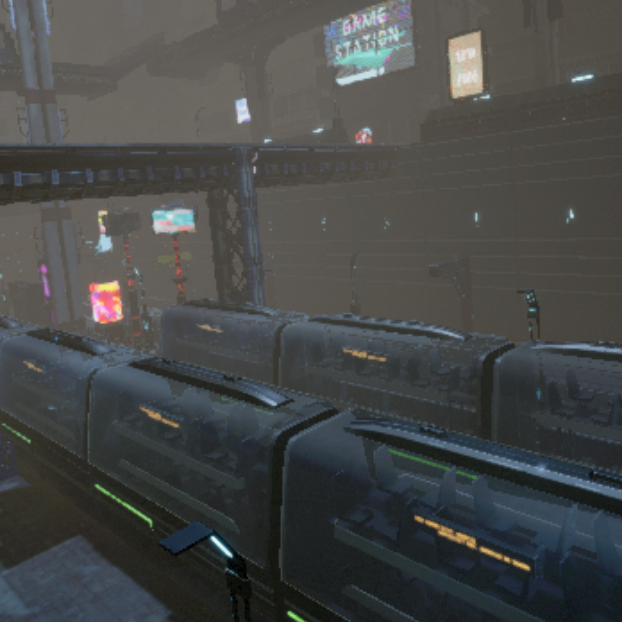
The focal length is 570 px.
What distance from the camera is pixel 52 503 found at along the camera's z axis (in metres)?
19.8

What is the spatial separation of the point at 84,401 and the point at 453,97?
93.3 ft

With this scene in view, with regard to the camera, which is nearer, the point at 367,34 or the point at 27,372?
the point at 27,372

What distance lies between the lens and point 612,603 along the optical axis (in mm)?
8650

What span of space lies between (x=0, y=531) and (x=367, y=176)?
26166 millimetres

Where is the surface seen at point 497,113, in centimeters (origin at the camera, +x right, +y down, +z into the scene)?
(1066, -1135, 3167)

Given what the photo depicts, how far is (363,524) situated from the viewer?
10478mm

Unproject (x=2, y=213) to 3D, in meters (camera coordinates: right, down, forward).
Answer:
(-35.92, -11.57, 65.92)

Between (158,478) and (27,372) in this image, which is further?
(27,372)

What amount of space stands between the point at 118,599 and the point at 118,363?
6.39m

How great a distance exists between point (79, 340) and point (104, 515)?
221 inches

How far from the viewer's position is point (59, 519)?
61.4 feet

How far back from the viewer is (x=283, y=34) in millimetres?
46439

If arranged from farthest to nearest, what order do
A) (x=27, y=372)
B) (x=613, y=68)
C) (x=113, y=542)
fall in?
(x=613, y=68), (x=27, y=372), (x=113, y=542)

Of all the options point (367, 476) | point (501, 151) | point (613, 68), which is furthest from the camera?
point (613, 68)

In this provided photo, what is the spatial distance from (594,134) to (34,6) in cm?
4015

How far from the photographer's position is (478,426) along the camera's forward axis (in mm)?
15602

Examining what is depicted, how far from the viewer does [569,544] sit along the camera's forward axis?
30.3 ft

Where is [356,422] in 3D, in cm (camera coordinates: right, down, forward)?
(86, 204, 1097)

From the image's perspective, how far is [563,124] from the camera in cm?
2880

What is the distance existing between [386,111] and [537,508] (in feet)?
139

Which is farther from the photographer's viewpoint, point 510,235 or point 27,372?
point 510,235

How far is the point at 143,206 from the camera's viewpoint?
2353 inches
